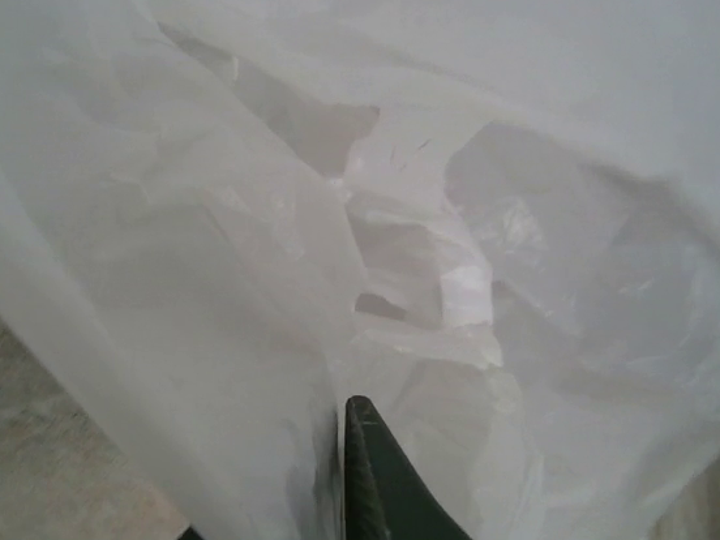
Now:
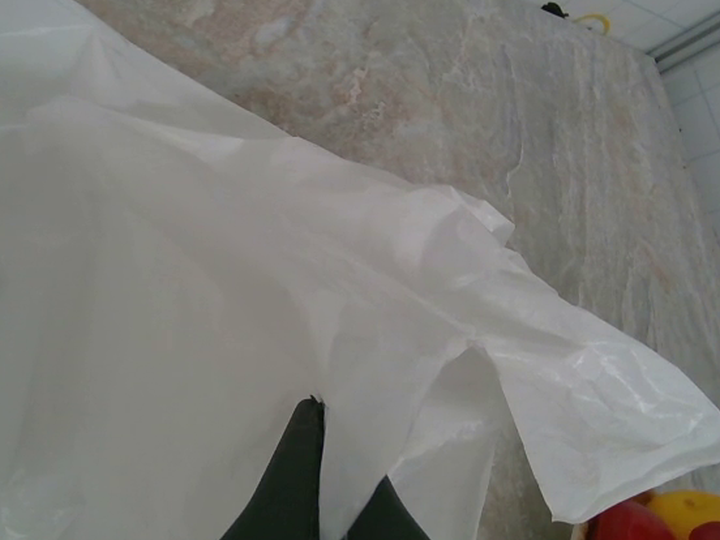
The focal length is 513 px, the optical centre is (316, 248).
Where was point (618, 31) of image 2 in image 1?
out of view
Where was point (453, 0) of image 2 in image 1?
out of view
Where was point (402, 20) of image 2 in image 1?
out of view
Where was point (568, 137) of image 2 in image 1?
out of view
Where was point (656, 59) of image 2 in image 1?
out of view
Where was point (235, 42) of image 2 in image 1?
out of view
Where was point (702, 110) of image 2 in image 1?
out of view
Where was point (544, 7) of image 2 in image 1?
out of view
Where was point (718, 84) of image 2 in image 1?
out of view
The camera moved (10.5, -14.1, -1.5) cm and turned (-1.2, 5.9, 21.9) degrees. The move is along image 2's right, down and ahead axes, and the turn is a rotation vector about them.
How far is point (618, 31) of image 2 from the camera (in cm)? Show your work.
In image 1: out of view, so can't triangulate
Depth ≈ 66.2 cm
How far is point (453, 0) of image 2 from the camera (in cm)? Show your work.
In image 1: out of view, so can't triangulate
Depth ≈ 45.9 cm
